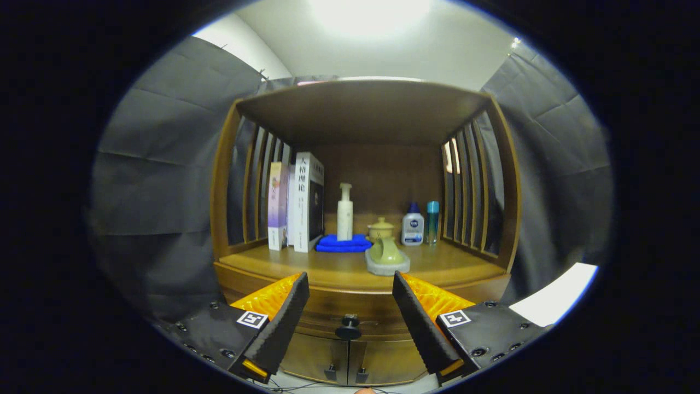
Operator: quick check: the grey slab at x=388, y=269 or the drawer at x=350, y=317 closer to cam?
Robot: the drawer
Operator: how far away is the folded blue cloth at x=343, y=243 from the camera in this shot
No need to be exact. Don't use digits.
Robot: forty-two centimetres
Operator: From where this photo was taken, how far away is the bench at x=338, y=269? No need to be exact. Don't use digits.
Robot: thirty centimetres
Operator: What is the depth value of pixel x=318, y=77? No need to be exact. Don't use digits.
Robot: one hundred seventeen centimetres
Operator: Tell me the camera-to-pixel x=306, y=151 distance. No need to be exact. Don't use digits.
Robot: sixty-one centimetres
